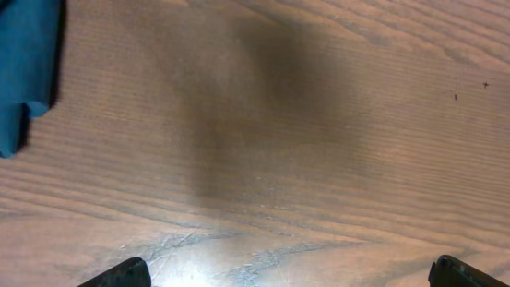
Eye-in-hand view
Camera view: the fabric at pixel <25, 17> left or right of the gripper? Return JSON.
Answer:
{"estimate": "left"}
Gripper-frame vertical error to the fabric at pixel <25, 17>? Answer in inches. Return JSON. Count down as positive.
Answer:
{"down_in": -2.9}
